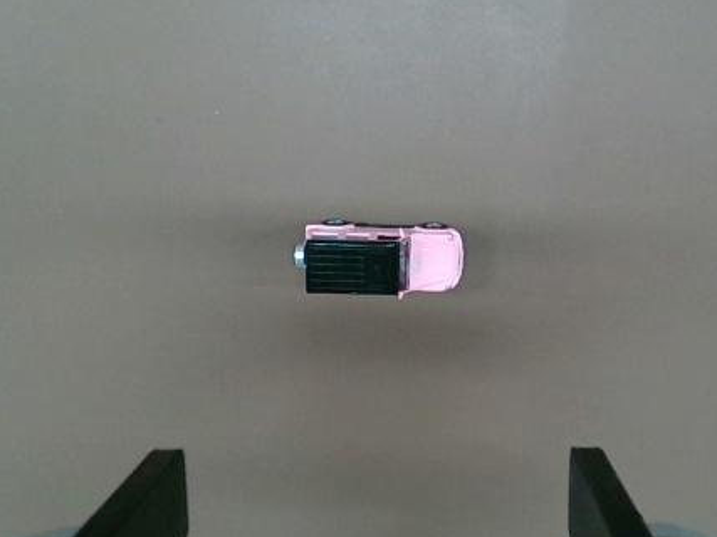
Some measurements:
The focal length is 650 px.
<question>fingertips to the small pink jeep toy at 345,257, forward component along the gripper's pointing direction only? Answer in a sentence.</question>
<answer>Along the gripper's pointing direction, the small pink jeep toy at 345,257 lies ahead of the fingertips by 12.8 in.</answer>
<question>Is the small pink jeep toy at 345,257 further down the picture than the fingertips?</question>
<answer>No.</answer>
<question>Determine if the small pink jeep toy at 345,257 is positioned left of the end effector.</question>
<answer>Yes.</answer>
